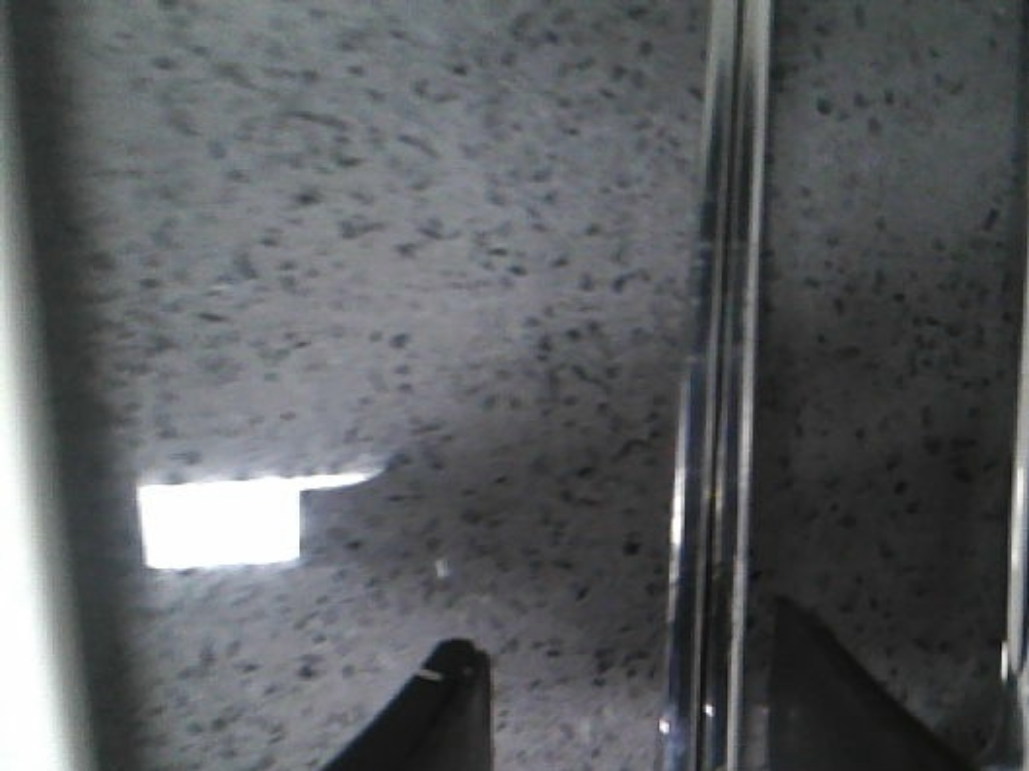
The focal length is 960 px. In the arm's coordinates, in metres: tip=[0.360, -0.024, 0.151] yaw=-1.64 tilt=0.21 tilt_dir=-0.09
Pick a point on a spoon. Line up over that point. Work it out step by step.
Spoon: pixel (1018, 760)
Going straight down, the gripper lands at: (637, 611)
Error right in the picture ≈ 0.062 m
Error up in the picture ≈ -0.027 m
Picture right, in the arm's axes = (cos(yaw), sin(yaw)) = (cos(-1.64), sin(-1.64)) = (-0.069, -0.998)
Picture up, in the arm's axes = (-sin(yaw), cos(yaw)) = (0.998, -0.069)
Move = error right × picture right + error up × picture up = 0.062 × (-0.069, -0.998) + (-0.027) × (0.998, -0.069) = (-0.031, -0.060) m
New position = tip + move = (0.360, -0.024) + (-0.031, -0.060) = (0.329, -0.084) m
Distance to move = √((-0.031)² + (-0.060)²) = 0.068 m
Already lined up (within 0.02 m)? 0.068 ≥ 0.02, so no
